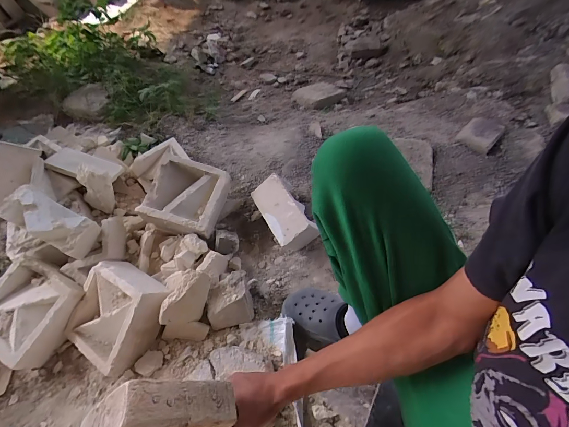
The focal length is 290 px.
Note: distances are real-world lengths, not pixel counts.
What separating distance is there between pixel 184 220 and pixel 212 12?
6.057ft

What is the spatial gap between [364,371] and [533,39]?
1504mm

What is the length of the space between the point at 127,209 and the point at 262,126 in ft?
2.06

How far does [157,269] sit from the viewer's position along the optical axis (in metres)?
0.83

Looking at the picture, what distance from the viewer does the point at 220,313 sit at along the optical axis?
0.69 m

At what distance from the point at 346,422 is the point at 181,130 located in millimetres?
1046

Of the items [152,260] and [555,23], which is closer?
[152,260]

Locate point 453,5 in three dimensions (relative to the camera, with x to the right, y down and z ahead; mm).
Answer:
(822, -1012, 1412)

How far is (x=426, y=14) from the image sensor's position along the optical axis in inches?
57.27

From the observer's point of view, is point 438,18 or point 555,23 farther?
point 438,18

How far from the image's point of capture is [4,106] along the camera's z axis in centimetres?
122.7

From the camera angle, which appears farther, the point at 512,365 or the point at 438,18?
the point at 438,18

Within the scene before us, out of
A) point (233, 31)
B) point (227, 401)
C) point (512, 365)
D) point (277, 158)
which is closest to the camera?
point (512, 365)

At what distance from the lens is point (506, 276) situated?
0.927 ft

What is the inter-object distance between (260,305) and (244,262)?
0.456ft

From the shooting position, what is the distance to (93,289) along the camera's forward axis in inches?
28.76

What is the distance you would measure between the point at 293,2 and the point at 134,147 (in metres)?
1.78

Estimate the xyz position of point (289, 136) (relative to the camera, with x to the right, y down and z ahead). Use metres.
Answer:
(0.019, -0.288, 1.083)

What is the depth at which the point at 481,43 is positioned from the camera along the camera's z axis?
1.22 meters

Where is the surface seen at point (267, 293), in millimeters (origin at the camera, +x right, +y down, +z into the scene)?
(-47, 213, 775)

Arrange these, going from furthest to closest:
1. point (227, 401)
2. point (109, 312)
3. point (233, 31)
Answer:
1. point (233, 31)
2. point (109, 312)
3. point (227, 401)

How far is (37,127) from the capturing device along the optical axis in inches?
49.63

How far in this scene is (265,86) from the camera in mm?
1607
